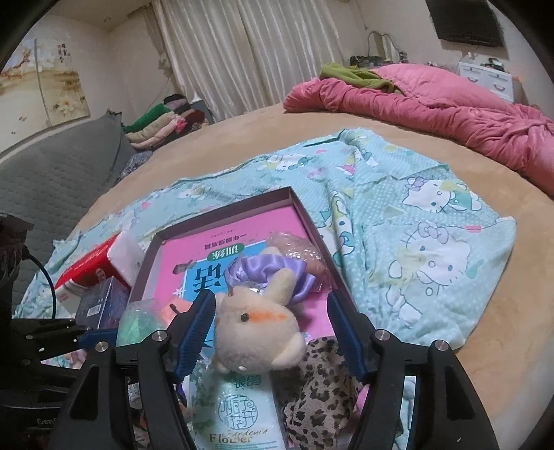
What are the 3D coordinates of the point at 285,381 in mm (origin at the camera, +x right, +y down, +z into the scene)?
(8, 93, 115)

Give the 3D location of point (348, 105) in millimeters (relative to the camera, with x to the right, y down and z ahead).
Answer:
(289, -509, 678)

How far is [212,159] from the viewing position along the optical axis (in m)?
0.650

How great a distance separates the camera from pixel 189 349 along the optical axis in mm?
73

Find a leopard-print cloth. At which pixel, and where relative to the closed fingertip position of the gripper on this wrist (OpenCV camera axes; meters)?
[321, 388], offset (0.027, 0.051, -0.031)

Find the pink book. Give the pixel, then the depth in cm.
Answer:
[193, 252], 28.6 cm

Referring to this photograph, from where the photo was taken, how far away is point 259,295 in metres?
0.123

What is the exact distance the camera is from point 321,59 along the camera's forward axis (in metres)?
2.120

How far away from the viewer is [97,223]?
1.920 feet

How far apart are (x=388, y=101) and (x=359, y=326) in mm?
720

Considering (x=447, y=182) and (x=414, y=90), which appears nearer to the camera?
(x=447, y=182)

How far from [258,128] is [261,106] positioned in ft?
6.561

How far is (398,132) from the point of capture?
46.6 cm

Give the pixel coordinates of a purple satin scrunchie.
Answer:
(267,271)

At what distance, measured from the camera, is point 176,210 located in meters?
0.437

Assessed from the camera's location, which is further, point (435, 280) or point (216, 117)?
point (216, 117)

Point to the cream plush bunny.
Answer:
(256, 332)

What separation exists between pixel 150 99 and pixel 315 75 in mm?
2208

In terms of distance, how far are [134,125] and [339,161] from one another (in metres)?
1.970

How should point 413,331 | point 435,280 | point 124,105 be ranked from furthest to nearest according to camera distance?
point 124,105
point 435,280
point 413,331

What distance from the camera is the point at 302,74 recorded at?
2.233 metres
